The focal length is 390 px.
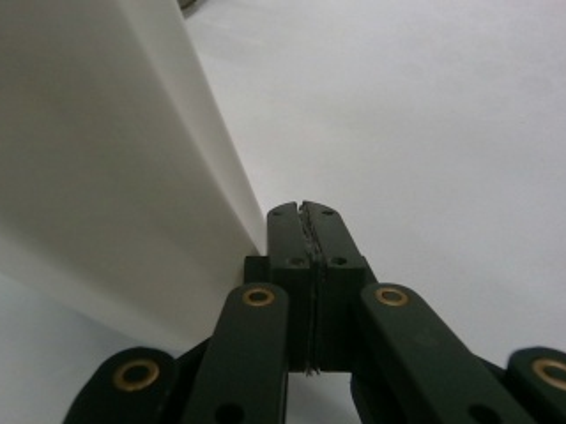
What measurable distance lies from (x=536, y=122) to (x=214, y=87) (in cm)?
13.3

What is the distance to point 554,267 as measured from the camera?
119mm

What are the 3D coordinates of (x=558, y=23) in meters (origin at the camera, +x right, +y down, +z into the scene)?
(0.117, -0.080, 0.168)

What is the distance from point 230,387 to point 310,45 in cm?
16.9

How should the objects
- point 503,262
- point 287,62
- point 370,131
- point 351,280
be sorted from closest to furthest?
point 351,280
point 503,262
point 370,131
point 287,62

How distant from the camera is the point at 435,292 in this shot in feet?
0.393

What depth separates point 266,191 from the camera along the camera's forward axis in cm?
14.6

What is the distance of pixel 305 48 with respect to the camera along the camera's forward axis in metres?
0.183

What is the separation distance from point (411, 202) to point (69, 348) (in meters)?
0.127

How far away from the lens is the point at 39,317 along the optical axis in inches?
5.25

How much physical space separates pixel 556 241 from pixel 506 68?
7.8 cm

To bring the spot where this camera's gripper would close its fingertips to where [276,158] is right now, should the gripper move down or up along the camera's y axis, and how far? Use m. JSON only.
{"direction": "up", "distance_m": 0.030}

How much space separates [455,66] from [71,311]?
0.180m

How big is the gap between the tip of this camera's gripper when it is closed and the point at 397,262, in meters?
0.037

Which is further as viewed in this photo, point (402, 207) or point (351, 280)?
point (402, 207)

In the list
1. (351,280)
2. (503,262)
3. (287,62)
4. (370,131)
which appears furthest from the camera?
(287,62)

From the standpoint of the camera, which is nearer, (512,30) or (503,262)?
(503,262)

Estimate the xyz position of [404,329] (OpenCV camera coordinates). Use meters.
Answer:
(0.020, 0.019, 0.063)

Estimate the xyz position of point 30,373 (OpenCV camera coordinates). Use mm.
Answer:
(-84, 54, 123)

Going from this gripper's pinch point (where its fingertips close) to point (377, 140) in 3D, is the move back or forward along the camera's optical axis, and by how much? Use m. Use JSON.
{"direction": "forward", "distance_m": 0.038}

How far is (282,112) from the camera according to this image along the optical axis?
0.542 feet

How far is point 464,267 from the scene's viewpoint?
0.402 ft

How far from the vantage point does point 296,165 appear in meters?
0.151

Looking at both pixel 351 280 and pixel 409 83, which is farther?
pixel 409 83

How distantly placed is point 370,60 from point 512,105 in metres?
0.060

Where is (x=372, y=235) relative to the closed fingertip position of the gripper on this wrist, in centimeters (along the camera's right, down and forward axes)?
(2.6, 0.0, 1.9)

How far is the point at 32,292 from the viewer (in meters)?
0.139
